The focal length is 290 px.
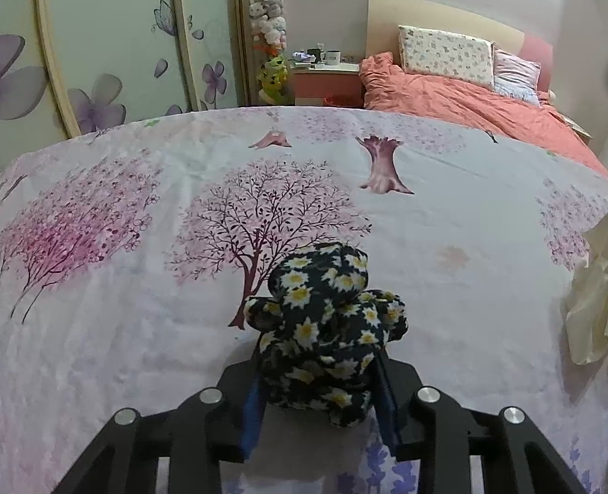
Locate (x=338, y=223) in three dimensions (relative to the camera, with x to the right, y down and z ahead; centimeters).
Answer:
(2.1, -1.5, 18.0)

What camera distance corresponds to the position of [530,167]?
0.25 m

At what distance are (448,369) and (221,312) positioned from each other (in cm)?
11.2

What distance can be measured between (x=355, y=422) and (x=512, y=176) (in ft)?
0.89

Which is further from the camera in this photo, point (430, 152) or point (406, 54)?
point (406, 54)

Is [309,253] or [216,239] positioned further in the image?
[216,239]

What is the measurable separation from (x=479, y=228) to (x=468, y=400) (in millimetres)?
121

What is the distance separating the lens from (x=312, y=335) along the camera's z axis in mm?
83

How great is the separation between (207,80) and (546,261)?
1685 millimetres

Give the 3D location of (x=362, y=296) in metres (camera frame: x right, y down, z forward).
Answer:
(0.020, 0.017, 0.097)

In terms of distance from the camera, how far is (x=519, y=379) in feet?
0.34

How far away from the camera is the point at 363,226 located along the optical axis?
178mm

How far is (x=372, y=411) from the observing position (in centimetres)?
10.2

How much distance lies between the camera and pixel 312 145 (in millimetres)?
250

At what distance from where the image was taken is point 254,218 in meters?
0.18

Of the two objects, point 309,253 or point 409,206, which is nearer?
point 309,253

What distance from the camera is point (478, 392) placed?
10.4cm

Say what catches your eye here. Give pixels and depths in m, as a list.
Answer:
- floral pillow [446, 56]: 1.396 m
- coral-quilted bed [489, 99]: 1.276 m
